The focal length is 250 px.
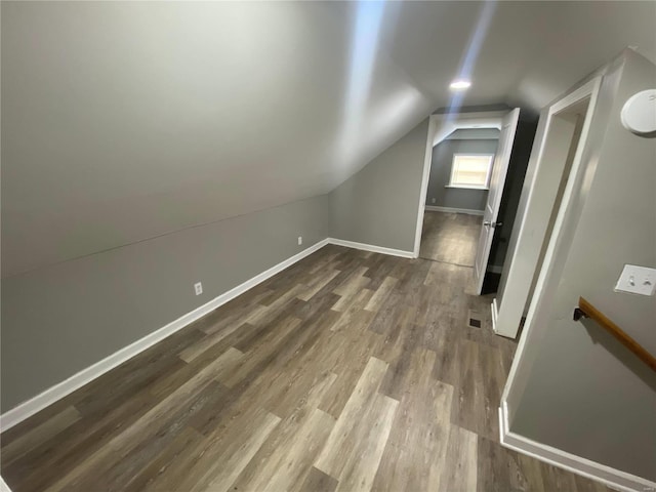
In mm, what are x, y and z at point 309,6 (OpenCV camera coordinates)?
(-69, -873, 925)

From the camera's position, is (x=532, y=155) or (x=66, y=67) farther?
(x=532, y=155)

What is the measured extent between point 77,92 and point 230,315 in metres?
2.11

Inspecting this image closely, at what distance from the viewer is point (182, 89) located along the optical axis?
96cm

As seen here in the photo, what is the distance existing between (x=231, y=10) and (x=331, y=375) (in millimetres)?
2050

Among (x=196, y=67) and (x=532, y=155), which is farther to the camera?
(x=532, y=155)

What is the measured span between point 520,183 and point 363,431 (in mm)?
3328

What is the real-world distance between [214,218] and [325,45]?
1.75 m

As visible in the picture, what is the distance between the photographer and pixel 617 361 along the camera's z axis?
3.79 feet

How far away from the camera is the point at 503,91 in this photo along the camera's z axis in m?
2.31

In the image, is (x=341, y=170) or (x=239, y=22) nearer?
(x=239, y=22)

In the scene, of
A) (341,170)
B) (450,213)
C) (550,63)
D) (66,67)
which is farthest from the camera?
(450,213)

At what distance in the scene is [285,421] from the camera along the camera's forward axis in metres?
1.55

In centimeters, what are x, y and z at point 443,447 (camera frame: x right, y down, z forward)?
(65, 114, 143)

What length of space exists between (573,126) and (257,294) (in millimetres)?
3081

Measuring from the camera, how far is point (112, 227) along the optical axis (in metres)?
1.54

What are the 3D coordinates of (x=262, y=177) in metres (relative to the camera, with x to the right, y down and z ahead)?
(-0.54, -0.57, 2.10)

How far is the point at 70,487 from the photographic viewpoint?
124 cm

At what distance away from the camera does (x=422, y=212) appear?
372 centimetres

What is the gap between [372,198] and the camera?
3.94 m

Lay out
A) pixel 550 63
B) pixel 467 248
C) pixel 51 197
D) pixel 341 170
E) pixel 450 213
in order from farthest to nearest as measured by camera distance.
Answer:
pixel 450 213, pixel 467 248, pixel 341 170, pixel 550 63, pixel 51 197

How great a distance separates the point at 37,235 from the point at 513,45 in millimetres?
2533

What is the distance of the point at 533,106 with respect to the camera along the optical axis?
2.32m
